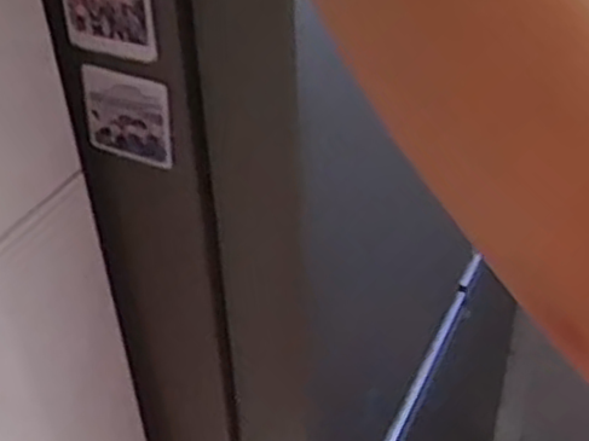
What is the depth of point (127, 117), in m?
0.432
